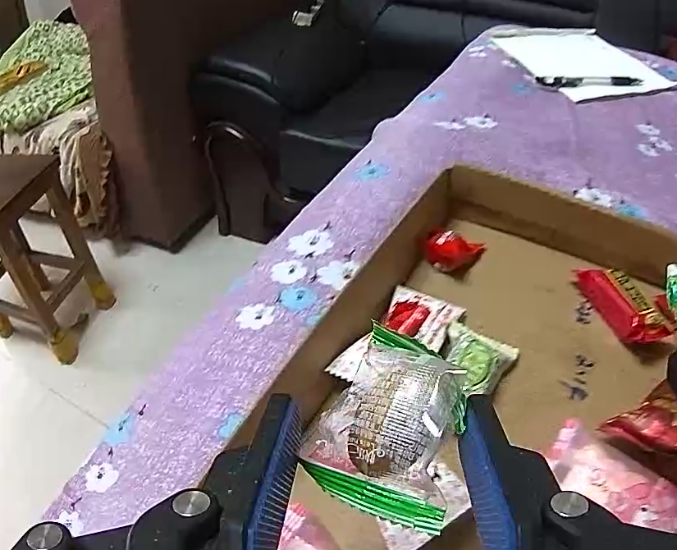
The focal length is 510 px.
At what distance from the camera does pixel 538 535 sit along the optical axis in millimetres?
69

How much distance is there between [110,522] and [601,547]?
186mm

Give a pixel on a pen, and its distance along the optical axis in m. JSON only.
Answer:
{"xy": [589, 81], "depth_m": 0.479}

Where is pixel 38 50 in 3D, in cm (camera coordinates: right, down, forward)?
(-141.8, -103.1, 187.6)

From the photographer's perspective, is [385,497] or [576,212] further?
[576,212]

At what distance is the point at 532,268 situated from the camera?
0.900 feet

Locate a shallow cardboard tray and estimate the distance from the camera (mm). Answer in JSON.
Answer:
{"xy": [449, 192], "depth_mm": 301}

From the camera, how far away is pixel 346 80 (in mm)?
1332

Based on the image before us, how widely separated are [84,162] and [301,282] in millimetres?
1272

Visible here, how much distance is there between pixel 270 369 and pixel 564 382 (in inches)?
5.44

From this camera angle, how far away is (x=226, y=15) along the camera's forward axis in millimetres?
1228

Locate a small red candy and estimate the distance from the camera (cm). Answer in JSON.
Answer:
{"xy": [449, 252], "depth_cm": 26.6}

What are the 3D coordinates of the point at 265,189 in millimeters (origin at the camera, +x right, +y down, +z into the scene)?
(-200, -233, 1353)

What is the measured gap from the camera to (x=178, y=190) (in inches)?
53.92

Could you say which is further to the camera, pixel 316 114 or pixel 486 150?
pixel 316 114

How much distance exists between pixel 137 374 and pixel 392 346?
3.872 feet

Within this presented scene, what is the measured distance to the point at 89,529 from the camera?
6.78 inches

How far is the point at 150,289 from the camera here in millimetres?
1375

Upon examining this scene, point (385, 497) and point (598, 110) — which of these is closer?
point (385, 497)

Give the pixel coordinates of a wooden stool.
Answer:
[16,233]

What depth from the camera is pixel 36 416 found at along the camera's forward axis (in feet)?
3.53
